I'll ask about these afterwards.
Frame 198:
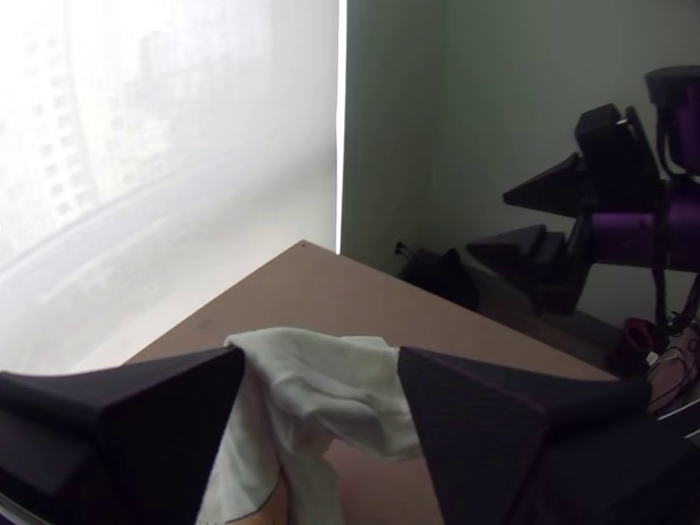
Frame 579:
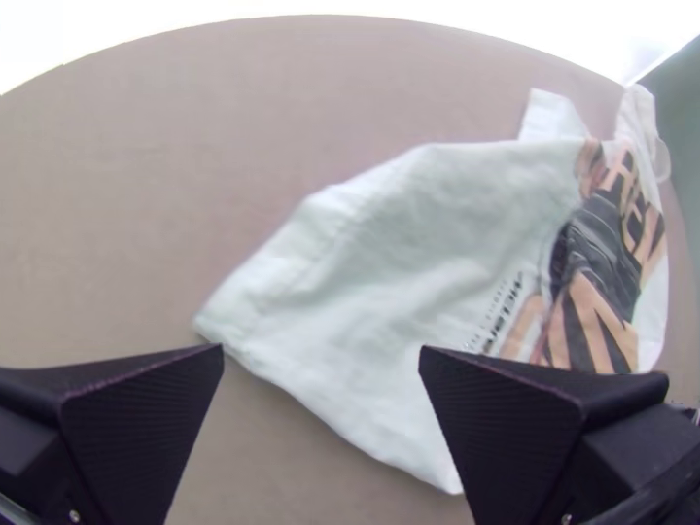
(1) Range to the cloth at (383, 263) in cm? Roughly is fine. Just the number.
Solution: 21
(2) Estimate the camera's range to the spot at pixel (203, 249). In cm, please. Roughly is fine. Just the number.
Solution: 19
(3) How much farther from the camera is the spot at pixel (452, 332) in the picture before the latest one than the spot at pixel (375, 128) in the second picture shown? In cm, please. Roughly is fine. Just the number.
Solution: 31
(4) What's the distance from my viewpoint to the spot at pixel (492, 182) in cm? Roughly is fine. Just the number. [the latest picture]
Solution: 23
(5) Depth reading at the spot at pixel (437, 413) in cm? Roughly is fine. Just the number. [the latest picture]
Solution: 10
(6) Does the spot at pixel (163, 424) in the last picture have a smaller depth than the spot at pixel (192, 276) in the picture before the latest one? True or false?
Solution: True
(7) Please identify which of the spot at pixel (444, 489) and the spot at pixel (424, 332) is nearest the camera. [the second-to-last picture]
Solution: spot at pixel (444, 489)
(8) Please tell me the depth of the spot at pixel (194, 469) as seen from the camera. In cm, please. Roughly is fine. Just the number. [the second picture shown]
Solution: 16
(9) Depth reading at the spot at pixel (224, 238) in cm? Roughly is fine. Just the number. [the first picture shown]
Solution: 66
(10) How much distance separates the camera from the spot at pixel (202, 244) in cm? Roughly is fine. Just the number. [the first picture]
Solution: 61
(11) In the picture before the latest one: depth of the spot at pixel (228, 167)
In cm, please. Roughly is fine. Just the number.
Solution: 61
